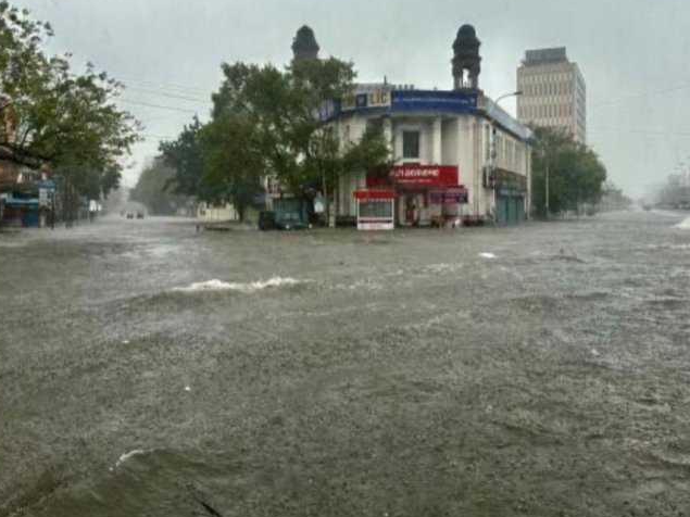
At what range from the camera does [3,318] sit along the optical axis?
12.0 m

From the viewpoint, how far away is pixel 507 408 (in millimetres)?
6514

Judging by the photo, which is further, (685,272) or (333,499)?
(685,272)

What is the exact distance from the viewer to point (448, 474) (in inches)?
194

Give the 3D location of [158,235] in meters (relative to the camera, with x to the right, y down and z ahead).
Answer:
(-11.49, -1.43, 47.18)

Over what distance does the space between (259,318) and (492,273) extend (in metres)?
8.52

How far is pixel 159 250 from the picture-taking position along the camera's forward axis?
29809 mm

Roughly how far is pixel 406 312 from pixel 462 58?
64.0 m

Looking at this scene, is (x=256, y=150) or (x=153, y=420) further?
(x=256, y=150)

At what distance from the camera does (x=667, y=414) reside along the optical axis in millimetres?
6261

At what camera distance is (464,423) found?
240 inches

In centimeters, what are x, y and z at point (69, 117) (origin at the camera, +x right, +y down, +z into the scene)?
(-1210, -617, 3391)

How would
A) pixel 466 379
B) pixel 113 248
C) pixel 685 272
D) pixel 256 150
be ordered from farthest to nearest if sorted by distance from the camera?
pixel 256 150 > pixel 113 248 > pixel 685 272 > pixel 466 379

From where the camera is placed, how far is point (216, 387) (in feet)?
24.5

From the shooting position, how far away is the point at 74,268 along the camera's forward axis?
21278 mm

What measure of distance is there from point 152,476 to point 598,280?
13.8 m

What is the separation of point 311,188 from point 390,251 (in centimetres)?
2947

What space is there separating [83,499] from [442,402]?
3.28 metres

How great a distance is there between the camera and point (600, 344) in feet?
30.7

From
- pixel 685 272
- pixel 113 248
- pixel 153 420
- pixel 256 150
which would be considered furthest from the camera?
pixel 256 150

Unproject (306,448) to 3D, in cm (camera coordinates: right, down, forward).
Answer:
(-28, 139, 555)

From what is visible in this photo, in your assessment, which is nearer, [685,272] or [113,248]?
[685,272]

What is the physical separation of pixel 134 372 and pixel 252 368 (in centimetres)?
125
